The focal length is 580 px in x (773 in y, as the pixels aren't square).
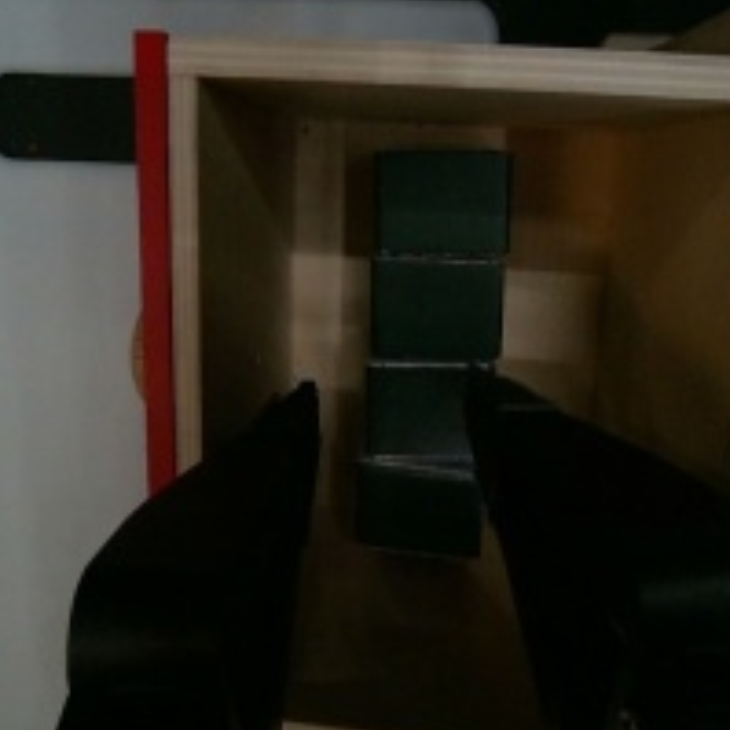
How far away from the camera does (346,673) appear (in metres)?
0.141

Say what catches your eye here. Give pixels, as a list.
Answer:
- drawer [262,196]

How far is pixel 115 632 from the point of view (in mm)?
71

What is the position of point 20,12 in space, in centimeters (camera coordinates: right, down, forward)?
(-12.3, -9.4, 20.0)

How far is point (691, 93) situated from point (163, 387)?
0.106 metres

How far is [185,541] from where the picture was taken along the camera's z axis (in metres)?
0.080

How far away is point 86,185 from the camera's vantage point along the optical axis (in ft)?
0.678

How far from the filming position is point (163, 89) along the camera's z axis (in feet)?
0.355

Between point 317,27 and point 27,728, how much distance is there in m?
0.234

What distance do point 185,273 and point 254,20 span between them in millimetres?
112

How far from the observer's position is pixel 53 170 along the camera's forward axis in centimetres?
20.7

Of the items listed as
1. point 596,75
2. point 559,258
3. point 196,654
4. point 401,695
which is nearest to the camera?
point 196,654

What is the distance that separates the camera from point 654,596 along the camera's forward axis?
72 mm

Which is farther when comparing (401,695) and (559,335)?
(559,335)

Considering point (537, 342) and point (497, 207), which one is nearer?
point (497, 207)

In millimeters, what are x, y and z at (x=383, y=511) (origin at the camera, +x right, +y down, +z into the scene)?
(5, 31, 163)

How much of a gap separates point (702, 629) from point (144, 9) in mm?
210

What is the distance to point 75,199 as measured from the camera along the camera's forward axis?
0.681 ft
